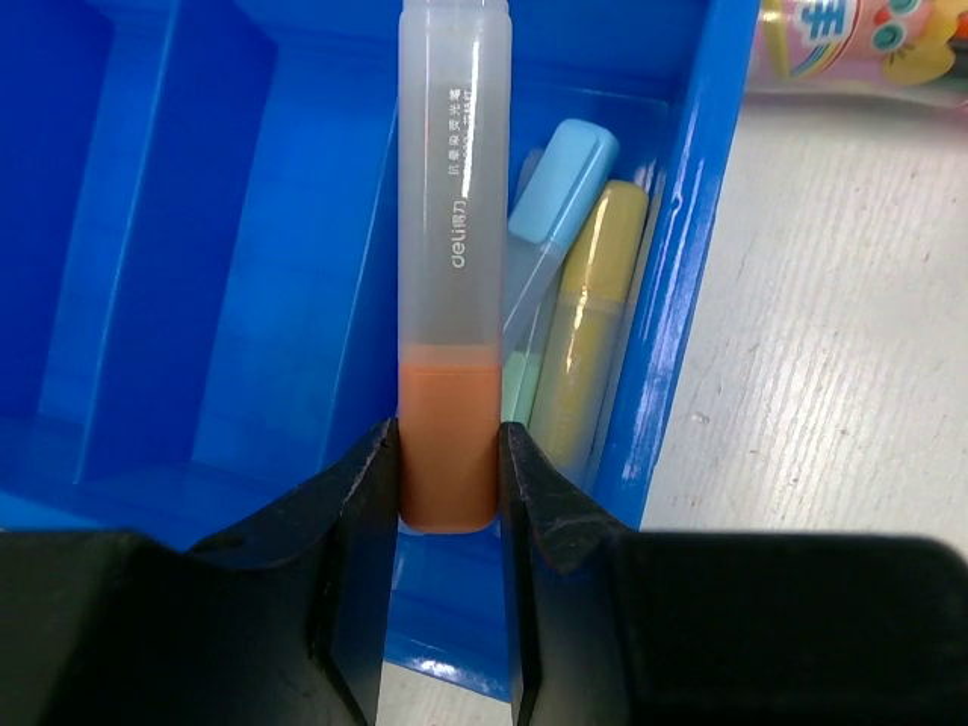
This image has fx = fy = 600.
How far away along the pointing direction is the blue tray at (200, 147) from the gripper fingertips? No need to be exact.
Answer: 12 cm
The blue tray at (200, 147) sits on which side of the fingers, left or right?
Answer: left
